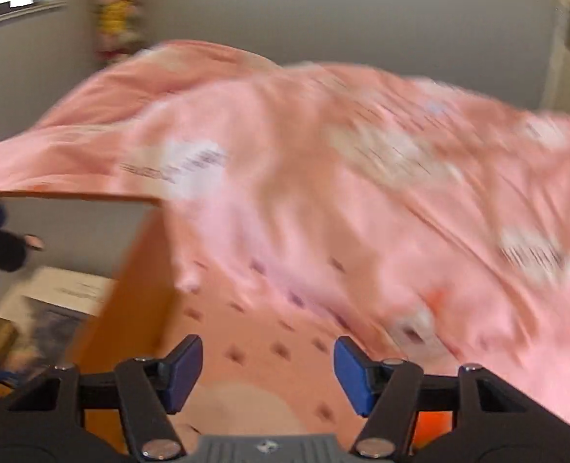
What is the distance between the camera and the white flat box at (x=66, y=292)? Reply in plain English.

Estimated at 32.5 centimetres.

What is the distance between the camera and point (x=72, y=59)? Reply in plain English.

Estimated at 163.6 centimetres.

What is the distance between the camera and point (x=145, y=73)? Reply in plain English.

Estimated at 82.2 centimetres.

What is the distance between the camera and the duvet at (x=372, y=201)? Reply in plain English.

Estimated at 45.9 centimetres.

